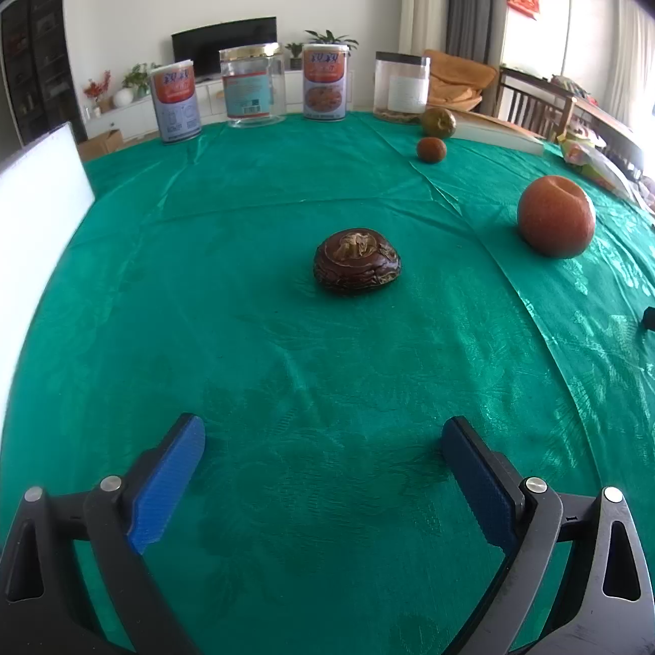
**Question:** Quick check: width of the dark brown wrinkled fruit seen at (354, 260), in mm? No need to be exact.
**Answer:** Around 43 mm across.

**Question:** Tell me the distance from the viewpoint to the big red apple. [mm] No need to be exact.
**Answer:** I'd say 157 mm.

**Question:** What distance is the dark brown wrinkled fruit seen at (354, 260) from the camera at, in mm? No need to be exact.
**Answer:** The depth is 146 mm.

